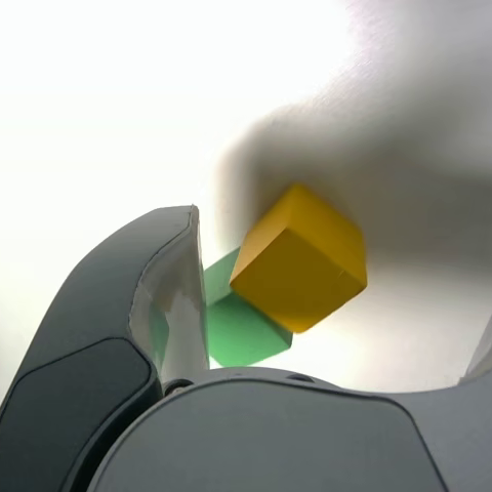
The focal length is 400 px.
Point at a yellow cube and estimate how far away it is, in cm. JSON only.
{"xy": [301, 267], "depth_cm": 15.4}
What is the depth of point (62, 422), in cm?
6.3
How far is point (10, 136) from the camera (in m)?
0.208
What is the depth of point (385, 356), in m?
0.220
